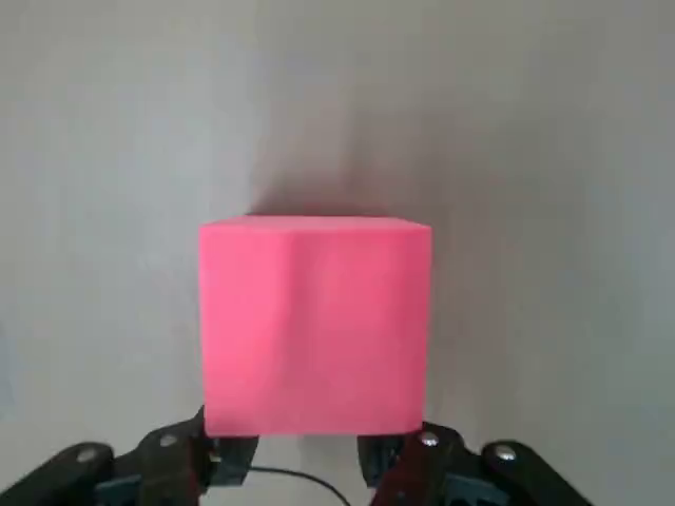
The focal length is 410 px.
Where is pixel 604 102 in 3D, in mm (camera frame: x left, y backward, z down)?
(-107, -163, -62)

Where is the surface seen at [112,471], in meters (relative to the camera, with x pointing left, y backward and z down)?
(0.052, -0.092, 0.049)

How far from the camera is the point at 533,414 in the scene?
0.606 feet

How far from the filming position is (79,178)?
15.5 cm

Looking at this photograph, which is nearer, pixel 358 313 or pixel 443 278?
pixel 358 313

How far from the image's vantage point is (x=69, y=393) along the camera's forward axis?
6.63 inches

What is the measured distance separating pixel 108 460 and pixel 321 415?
0.163 ft

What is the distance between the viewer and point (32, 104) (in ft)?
0.49

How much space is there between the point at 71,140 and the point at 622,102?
217 millimetres

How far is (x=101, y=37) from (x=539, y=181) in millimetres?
177

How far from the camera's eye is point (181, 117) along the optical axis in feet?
0.51

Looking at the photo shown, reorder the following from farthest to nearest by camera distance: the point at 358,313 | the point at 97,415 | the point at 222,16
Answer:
the point at 97,415 > the point at 222,16 > the point at 358,313

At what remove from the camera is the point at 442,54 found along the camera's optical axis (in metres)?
0.16

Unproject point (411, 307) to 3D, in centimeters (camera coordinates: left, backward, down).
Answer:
(-1.8, -10.3, 1.3)

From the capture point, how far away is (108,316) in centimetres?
16.4

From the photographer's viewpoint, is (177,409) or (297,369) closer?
(297,369)

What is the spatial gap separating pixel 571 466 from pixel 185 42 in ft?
0.81

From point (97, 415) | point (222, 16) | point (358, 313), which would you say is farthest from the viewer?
point (97, 415)

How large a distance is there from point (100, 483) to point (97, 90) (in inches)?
5.25

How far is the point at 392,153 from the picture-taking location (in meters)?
0.16

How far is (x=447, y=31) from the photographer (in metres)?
0.15

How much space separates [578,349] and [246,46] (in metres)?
0.19

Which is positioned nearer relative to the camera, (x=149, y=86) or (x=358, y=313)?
(x=358, y=313)
